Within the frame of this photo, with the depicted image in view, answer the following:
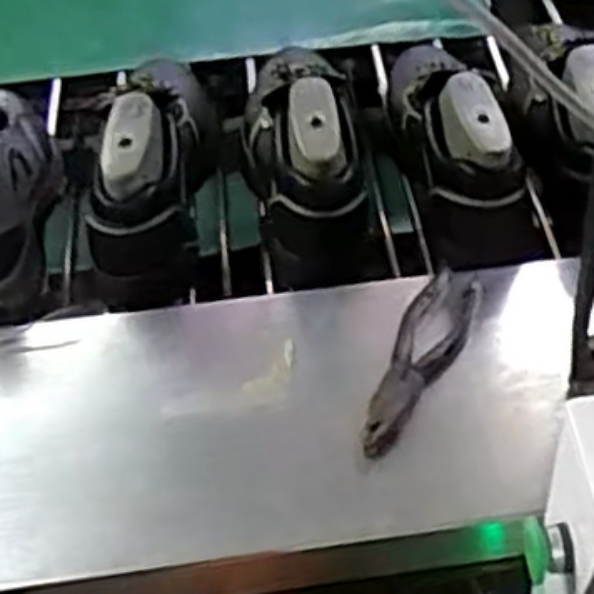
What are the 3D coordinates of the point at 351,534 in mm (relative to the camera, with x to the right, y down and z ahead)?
(37, 161, 734)

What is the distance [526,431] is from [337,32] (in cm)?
68.3

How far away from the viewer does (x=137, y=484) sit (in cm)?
77.2

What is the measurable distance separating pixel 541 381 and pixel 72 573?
14.33 inches

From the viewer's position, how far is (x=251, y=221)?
1545 millimetres

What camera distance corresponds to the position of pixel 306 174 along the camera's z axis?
34.87 inches

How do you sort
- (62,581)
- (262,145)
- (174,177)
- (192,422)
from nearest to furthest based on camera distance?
1. (62,581)
2. (192,422)
3. (174,177)
4. (262,145)

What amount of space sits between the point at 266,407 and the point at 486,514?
0.607ft

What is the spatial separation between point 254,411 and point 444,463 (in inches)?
5.83

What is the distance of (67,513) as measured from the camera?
29.99 inches

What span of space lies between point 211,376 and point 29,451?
0.145 meters

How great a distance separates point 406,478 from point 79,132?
42.24 inches

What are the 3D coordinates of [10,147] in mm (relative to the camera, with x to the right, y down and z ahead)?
(-257, -135, 979)

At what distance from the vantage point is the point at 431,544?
74.2 centimetres

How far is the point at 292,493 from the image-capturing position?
0.756 metres

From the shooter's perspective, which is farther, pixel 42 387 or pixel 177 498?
pixel 42 387

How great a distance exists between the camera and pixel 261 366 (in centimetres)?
84.4

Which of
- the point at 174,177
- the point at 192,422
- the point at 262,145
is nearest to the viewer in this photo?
the point at 192,422

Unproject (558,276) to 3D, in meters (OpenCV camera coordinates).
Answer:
(0.221, -0.018, 0.900)

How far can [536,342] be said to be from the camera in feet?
2.756

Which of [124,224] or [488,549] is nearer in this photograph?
[488,549]

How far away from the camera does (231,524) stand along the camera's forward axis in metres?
0.740

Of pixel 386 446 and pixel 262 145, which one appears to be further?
pixel 262 145
